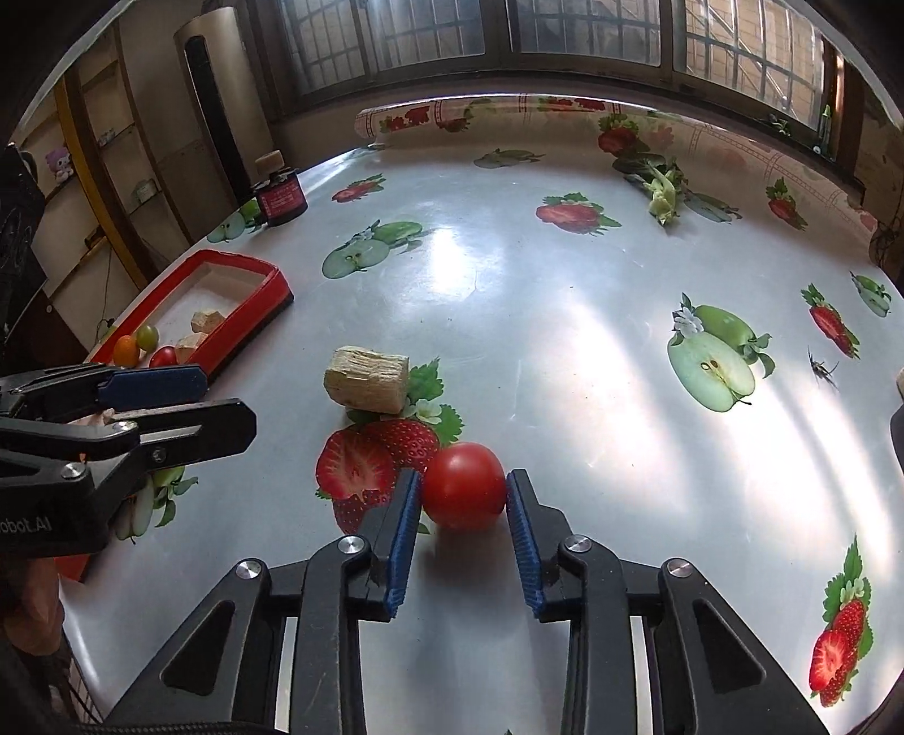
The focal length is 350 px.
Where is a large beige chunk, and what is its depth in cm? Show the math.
Pixel: (362, 379)
Edge pixels: (361, 409), (372, 351)
Span in the image = √((372 - 361)² + (409 - 351)²) = 59 px
Real span ≈ 2.7 cm
Distance from the camera = focal length × real span / span in the image = 350 × 2.7 / 59 = 16.0 cm
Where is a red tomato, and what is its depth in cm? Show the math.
Pixel: (463, 488)
Edge pixels: (464, 442), (464, 530)
Span in the image = 530 - 442 = 88 px
Real span ≈ 3.1 cm
Distance from the camera = focal length × real span / span in the image = 350 × 3.1 / 88 = 12.3 cm
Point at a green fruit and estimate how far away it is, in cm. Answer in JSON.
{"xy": [711, 371], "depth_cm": 15.7}
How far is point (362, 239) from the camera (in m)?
0.280
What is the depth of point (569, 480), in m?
0.135
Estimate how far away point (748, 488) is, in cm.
11.6
